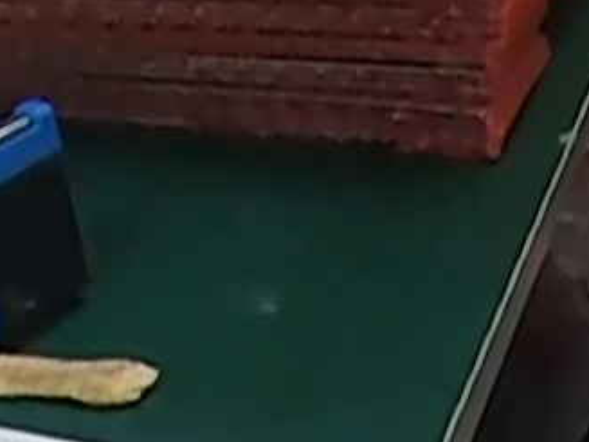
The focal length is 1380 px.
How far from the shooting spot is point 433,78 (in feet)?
1.905

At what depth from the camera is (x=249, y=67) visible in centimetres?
61.2

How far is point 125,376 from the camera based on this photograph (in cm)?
45.6

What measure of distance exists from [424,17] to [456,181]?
0.073 metres

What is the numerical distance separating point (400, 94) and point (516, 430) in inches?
34.20

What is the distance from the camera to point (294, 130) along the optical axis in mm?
615

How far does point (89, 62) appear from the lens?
63.9 centimetres

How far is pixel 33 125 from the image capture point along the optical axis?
1.550ft

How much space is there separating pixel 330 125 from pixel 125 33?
0.349 ft

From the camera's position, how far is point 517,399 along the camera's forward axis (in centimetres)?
138.2

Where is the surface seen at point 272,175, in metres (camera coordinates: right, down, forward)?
(-0.010, -0.020, 0.627)

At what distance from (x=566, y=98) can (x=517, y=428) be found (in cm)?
82.7

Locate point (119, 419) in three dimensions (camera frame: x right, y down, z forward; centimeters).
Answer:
(-5.5, 6.3, 44.4)

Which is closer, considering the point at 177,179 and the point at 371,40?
the point at 371,40

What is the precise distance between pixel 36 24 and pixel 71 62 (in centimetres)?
2.7

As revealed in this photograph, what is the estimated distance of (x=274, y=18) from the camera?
602mm

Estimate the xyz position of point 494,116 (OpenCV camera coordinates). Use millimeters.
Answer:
(84, -44, 576)

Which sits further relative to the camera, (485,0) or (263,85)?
(263,85)

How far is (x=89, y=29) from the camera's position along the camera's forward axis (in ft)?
2.098

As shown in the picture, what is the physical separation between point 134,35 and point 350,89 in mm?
107

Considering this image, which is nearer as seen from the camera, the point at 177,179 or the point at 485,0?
the point at 485,0
